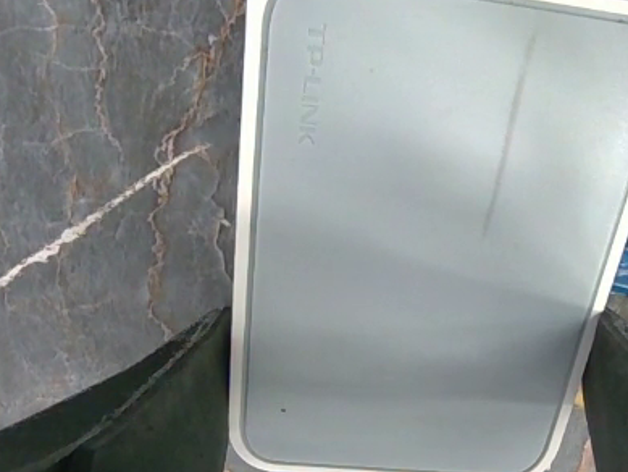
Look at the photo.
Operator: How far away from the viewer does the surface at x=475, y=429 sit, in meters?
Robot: 0.141 m
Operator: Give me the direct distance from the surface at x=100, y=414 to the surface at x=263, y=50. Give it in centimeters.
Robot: 5.7 cm
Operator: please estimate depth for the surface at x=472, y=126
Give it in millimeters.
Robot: 112 mm
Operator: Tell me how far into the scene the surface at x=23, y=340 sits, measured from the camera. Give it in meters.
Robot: 0.165 m
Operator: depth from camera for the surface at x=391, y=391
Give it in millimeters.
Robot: 137 mm
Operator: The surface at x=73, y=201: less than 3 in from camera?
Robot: no
